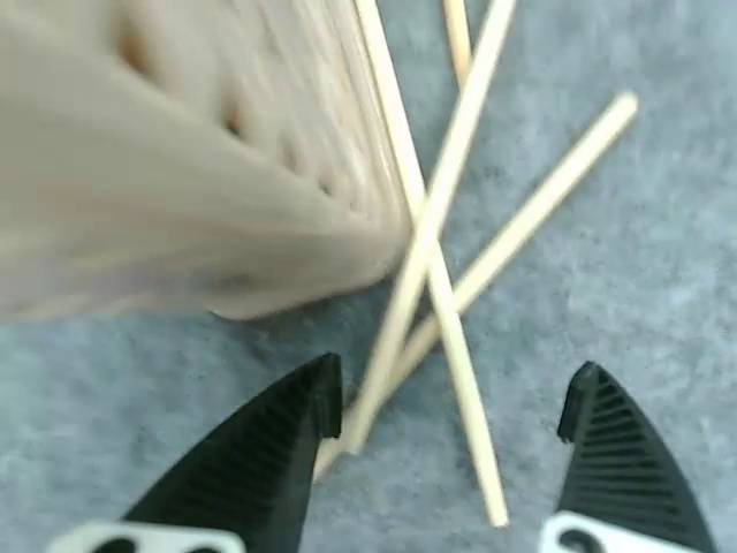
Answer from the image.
Estimate the camera's range to pixel (666, 305). Use inches.
=> 5.1
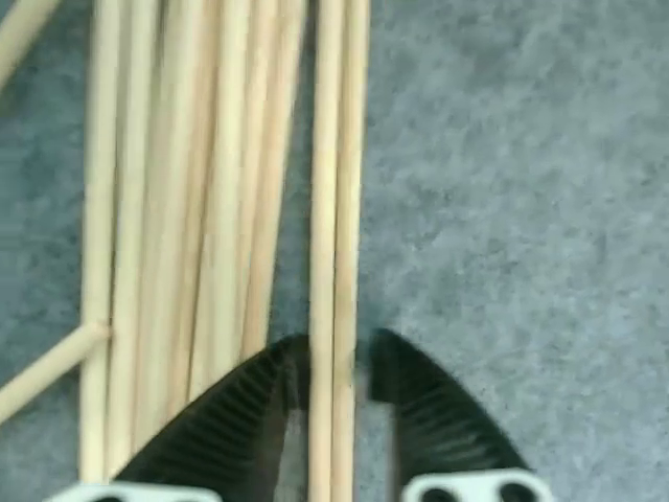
Estimate the camera's range to pixel (135, 329). Use inches.
=> 4.3
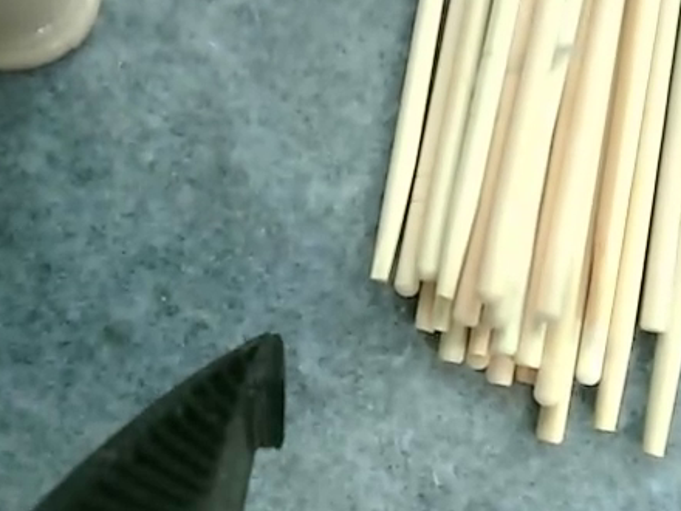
Estimate the camera's range to pixel (519, 28). Use inches.
=> 5.8
